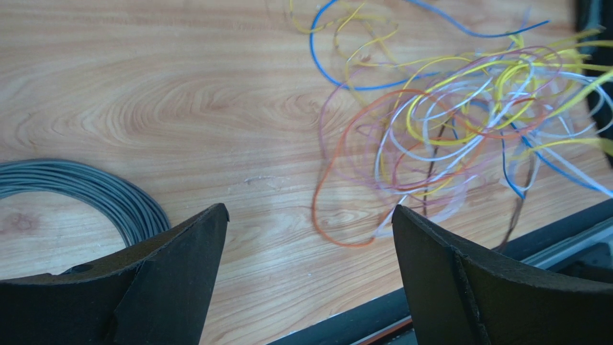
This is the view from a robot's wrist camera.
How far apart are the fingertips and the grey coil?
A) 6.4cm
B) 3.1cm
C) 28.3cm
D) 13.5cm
D
